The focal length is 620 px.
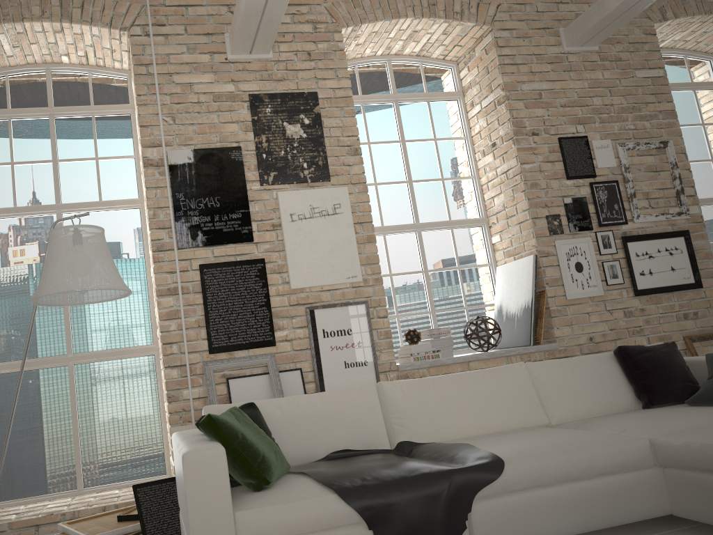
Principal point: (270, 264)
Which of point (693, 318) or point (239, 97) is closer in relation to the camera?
point (239, 97)

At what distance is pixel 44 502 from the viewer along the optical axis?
4.75 metres

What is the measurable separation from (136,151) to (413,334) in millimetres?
2842

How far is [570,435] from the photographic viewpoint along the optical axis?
2950 mm

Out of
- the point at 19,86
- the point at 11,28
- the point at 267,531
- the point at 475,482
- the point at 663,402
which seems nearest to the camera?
the point at 267,531

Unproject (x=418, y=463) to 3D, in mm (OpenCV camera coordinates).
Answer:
(641, 867, 2703)

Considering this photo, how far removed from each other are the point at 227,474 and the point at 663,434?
2.03 m

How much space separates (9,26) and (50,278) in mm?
3047

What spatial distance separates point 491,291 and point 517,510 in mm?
3537

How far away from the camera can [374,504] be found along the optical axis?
2.50 meters

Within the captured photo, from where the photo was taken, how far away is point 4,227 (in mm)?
5158

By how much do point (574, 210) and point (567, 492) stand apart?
3.39 meters

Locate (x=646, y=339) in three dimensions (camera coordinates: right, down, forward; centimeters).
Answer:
(323, 65, 534)

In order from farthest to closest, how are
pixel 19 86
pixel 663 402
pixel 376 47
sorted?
pixel 376 47
pixel 19 86
pixel 663 402

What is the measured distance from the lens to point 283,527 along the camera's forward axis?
2.43 meters

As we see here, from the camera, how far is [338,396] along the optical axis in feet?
11.2

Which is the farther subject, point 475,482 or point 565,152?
point 565,152

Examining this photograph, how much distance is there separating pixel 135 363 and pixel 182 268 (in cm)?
103

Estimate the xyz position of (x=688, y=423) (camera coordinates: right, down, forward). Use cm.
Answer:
(200, 76, 296)

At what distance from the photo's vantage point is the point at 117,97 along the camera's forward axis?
5.56m

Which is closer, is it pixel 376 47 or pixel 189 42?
pixel 189 42

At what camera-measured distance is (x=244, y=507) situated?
2.45 m

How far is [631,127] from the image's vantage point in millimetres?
5724
